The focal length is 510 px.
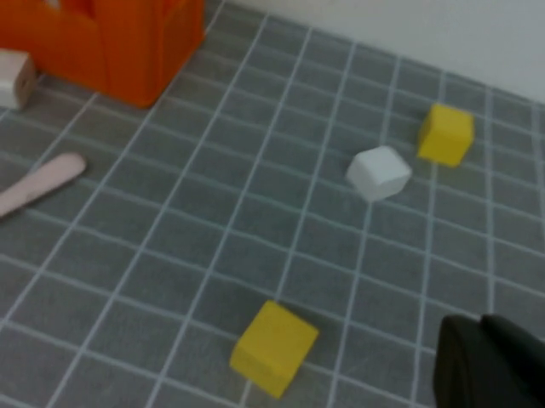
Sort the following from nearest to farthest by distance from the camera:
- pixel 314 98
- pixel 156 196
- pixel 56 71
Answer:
pixel 156 196, pixel 56 71, pixel 314 98

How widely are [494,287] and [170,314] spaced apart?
0.752 ft

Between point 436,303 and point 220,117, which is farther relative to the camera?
point 220,117

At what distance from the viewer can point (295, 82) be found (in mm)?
489

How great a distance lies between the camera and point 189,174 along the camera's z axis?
0.39 m

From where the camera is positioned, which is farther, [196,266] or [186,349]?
[196,266]

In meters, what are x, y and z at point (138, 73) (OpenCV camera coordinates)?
(-0.101, -0.109, 0.397)

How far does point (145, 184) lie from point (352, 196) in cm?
15.9

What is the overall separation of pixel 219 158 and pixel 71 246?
0.13 metres

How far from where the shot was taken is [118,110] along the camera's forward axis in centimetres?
42.2

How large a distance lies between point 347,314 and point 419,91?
0.27m

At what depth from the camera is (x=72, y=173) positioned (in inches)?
14.29

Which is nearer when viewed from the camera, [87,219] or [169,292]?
[169,292]

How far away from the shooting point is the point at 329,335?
1.074 ft

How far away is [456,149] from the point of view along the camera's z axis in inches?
17.12

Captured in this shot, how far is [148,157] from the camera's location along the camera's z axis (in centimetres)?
39.5

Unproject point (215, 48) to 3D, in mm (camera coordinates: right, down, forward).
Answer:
(-54, -162, 499)

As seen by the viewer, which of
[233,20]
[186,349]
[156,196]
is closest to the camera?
[186,349]

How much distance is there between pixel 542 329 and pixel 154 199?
0.28m

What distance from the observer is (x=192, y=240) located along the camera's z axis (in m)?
0.35

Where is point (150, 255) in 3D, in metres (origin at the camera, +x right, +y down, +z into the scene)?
(-0.079, 0.026, 0.341)

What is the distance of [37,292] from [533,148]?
436 mm

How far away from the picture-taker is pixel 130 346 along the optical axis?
300mm
